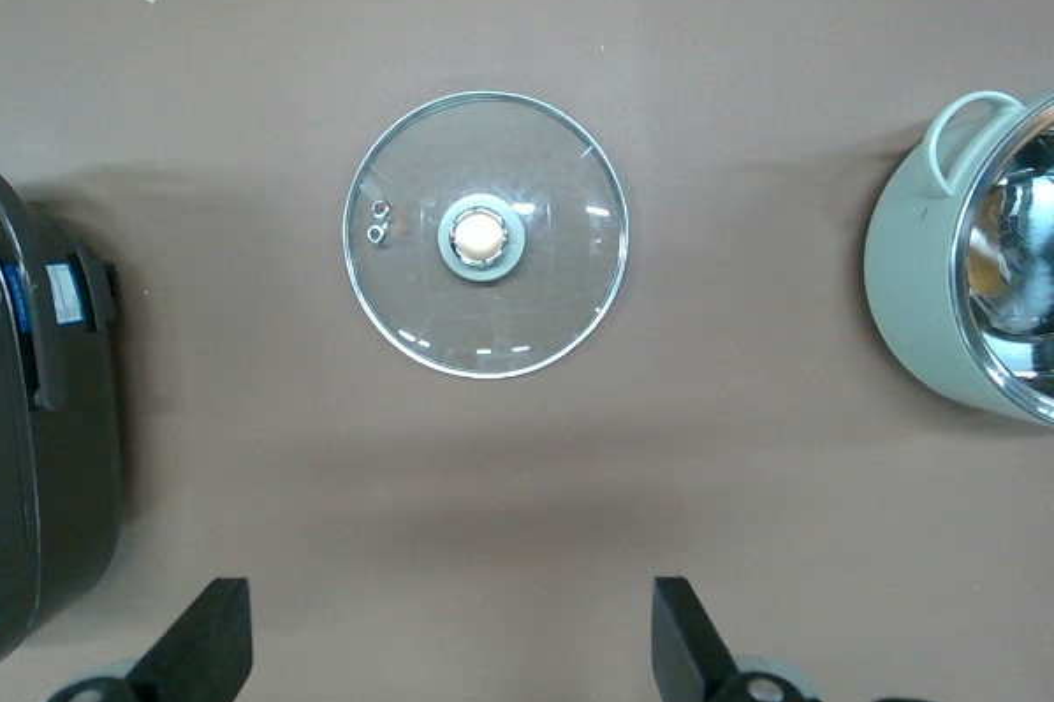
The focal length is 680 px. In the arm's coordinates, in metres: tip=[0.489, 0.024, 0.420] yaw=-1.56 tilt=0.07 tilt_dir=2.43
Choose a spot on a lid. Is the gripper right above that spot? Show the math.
Lid: pixel (484, 226)
Going straight down, the gripper lands at: (507, 338)
Offset right in the picture ≈ -0.013 m
Offset up in the picture ≈ 0.095 m
Picture right, in the arm's axes = (cos(yaw), sin(yaw)) = (cos(-1.56), sin(-1.56)) = (0.011, -1.000)
Picture up, in the arm's axes = (-sin(yaw), cos(yaw)) = (1.000, 0.011)
Move = offset right · picture right + offset up · picture up = -0.013 · (0.011, -1.000) + 0.095 · (1.000, 0.011) = (0.095, 0.014) m
Goal = tip + move = (0.489, 0.024) + (0.095, 0.014) = (0.584, 0.038) m
Length of the move = √(0.095² + 0.014²) = 0.096 m
Lined up (within 0.02 m)? 0.096 ≥ 0.02, so no
